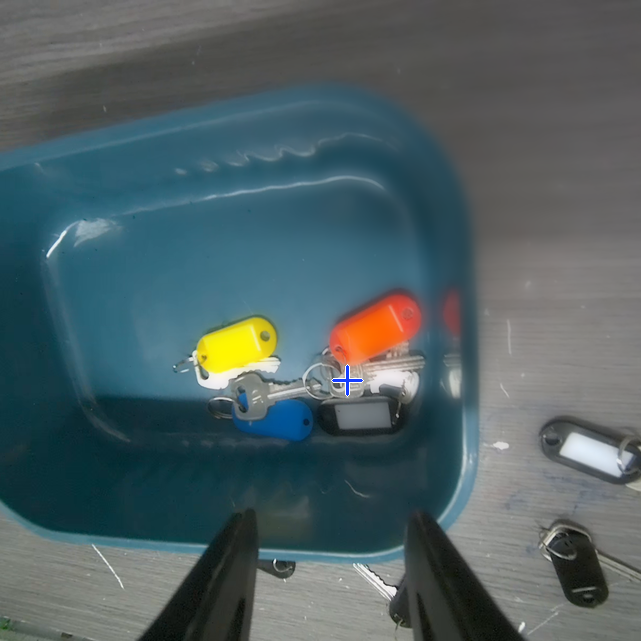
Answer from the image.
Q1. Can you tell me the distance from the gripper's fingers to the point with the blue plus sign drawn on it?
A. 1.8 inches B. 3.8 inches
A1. B. 3.8 inches

